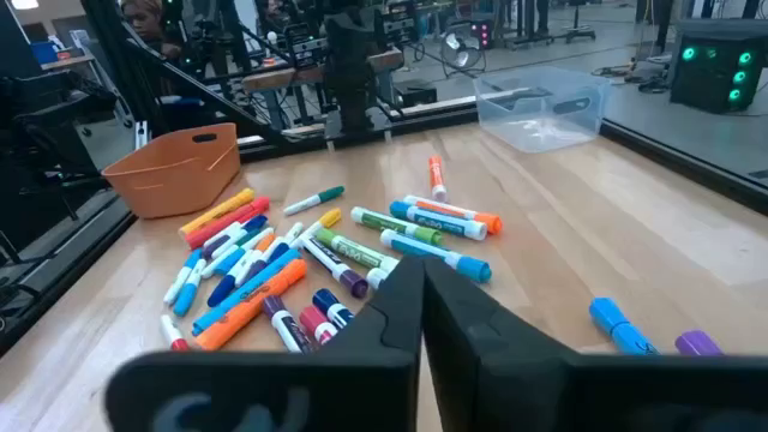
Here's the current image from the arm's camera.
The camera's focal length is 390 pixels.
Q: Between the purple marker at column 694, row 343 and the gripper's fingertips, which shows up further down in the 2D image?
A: The purple marker at column 694, row 343 is further down in the 2D image.
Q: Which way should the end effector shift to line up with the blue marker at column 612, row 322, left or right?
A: Looks like right.
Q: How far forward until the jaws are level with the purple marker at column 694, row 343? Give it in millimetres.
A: Estimated 103 mm.
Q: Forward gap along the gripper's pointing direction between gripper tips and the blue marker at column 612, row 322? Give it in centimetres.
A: About 12.9 cm.
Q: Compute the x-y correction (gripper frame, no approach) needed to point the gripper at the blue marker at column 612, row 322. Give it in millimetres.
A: In the tool frame, pointing the fingers straight at the blue marker at column 612, row 322 calls for a shift of 149 mm to the right and 109 mm down.
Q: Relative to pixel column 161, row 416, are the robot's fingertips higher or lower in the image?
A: The robot's fingertips are higher in the image.
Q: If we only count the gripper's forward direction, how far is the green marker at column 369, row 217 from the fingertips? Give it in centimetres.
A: Around 32.4 cm forward.
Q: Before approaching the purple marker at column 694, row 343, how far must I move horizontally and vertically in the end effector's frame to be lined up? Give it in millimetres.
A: It's 186 mm to the right and 106 mm down in the gripper's frame.
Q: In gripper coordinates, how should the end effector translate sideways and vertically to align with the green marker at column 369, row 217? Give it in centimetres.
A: To center the green marker at column 369, row 217 on the tool axis, the gripper moves 2.7 cm to the left and 10.7 cm down.
